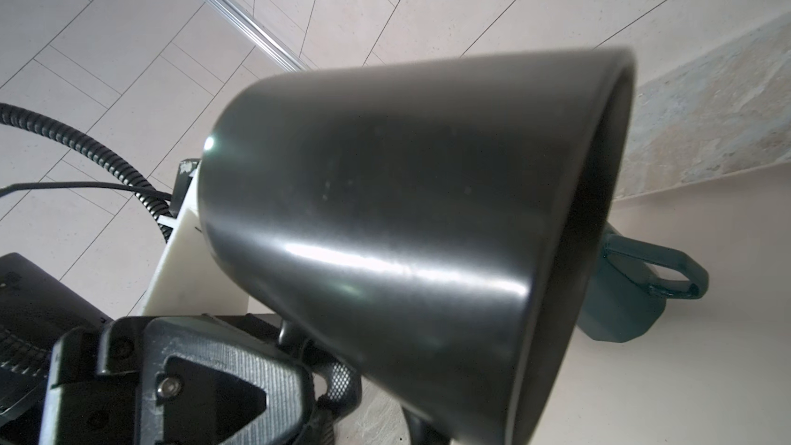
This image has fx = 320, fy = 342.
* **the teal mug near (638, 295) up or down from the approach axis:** down
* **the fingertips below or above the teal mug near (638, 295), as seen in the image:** below
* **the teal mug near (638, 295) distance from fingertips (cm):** 25.6
